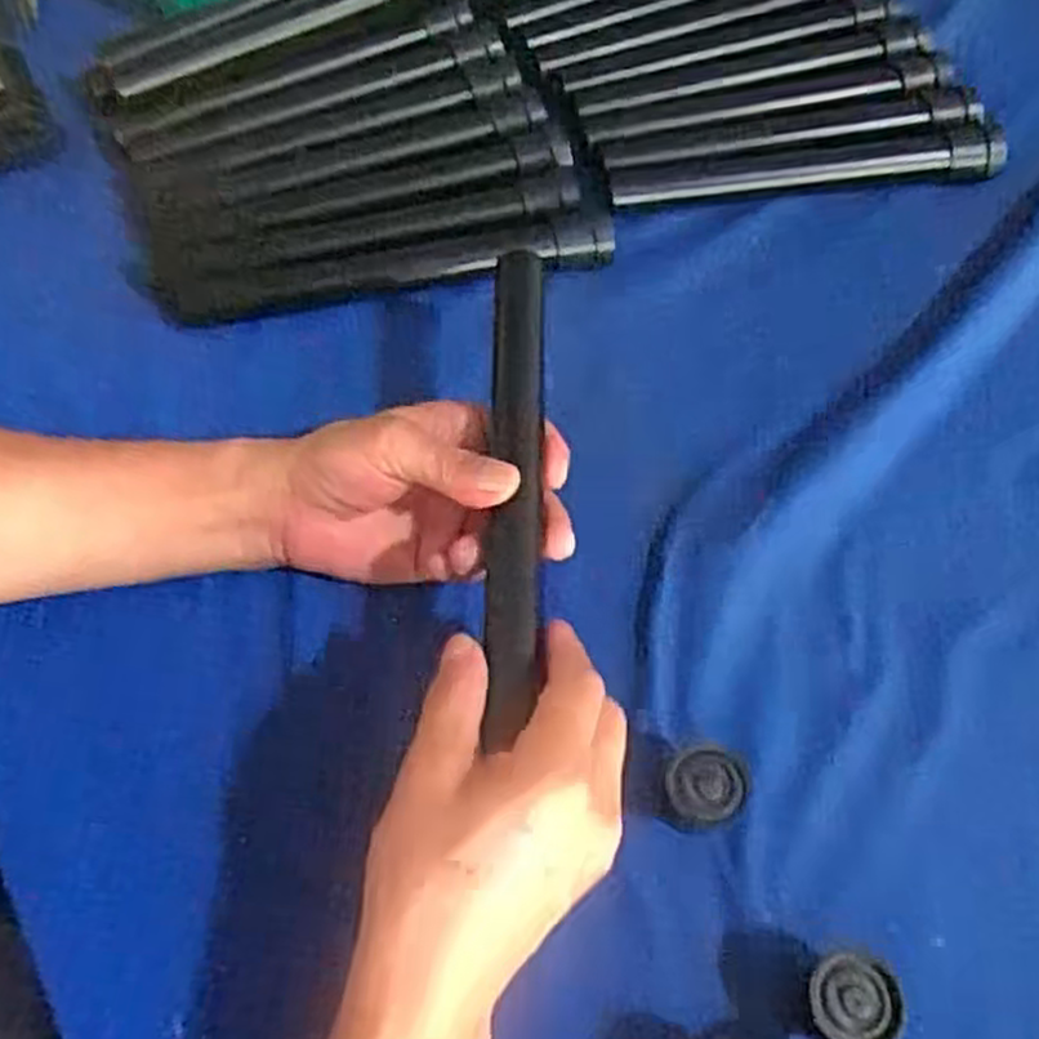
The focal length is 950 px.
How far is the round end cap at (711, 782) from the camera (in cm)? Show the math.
Edge pixels: (661, 787), (749, 787)
True size ≈ 3.7 cm
Size in pixels = 749 - 661 = 88 px
Distance from the camera = focal length · true size / size in pixels = 950 · 3.7 / 88 = 39.9 cm
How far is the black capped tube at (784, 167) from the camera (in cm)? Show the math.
Edge pixels: (614, 197), (1005, 147)
True size ≈ 24.4 cm
Size in pixels = √((1005 - 614)² + (197 - 147)²) = 394 px
Distance from the camera = focal length · true size / size in pixels = 950 · 24.4 / 394 = 58.8 cm
